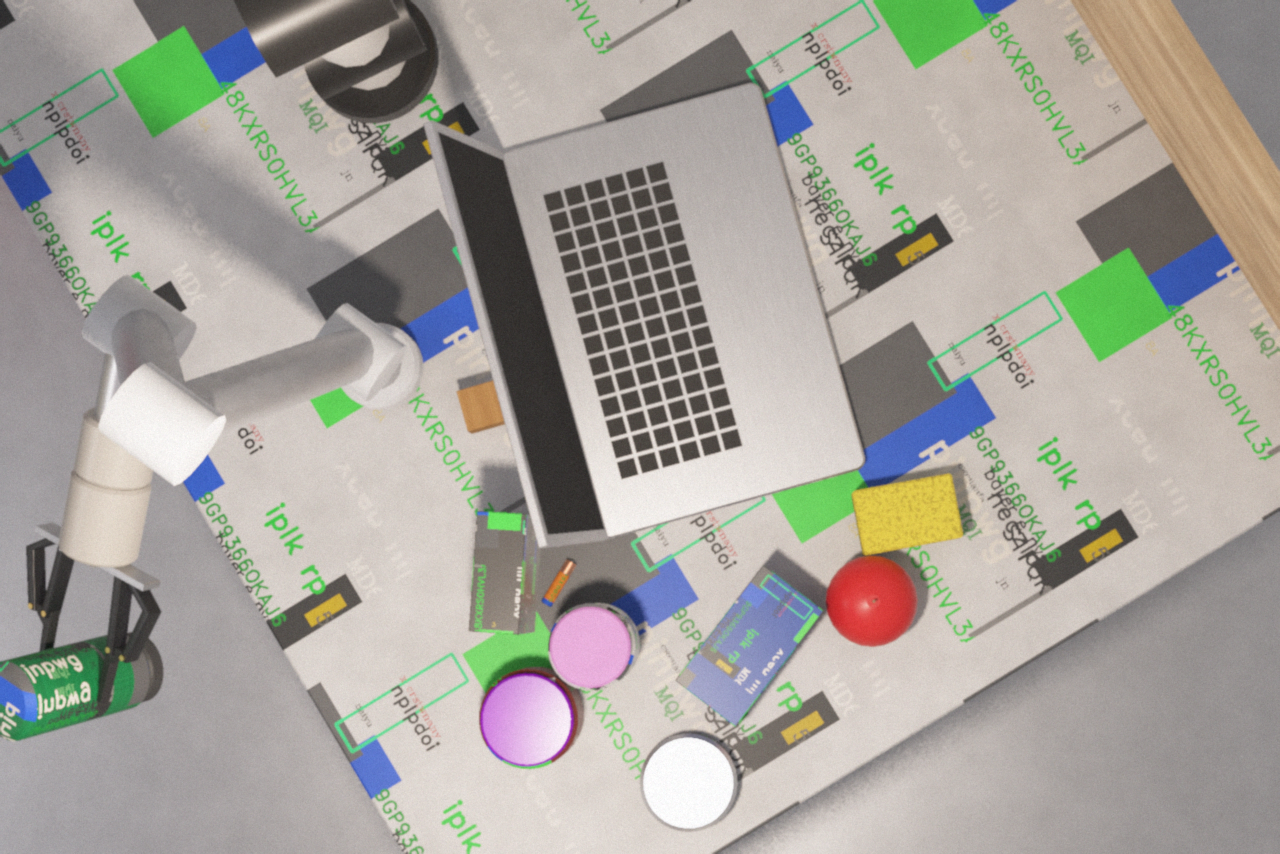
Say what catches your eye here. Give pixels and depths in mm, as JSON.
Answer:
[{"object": "jar", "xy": [530, 718], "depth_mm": 2239}, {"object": "battery", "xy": [558, 582], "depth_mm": 2341}]

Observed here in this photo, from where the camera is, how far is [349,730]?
2.350 m

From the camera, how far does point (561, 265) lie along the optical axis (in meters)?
2.357

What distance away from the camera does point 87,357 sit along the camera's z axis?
127.10 inches

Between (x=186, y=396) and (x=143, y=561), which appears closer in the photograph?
(x=186, y=396)

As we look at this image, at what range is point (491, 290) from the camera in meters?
2.182

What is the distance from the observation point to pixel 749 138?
235.8cm

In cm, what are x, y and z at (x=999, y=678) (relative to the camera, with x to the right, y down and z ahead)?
(31.6, 22.1, 233.0)

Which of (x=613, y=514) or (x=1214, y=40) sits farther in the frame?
(x=1214, y=40)

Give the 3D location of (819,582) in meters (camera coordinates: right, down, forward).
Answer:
(0.158, 0.137, 2.342)

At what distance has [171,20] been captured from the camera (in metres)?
2.398

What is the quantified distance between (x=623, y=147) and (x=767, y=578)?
40.9cm

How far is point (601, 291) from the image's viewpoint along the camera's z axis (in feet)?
7.721

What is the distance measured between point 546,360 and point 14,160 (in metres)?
0.526

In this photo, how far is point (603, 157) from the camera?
2.362m

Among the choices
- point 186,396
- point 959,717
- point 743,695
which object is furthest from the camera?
point 959,717

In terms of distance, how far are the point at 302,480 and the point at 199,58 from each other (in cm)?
39.4

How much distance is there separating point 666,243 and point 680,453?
0.614 ft
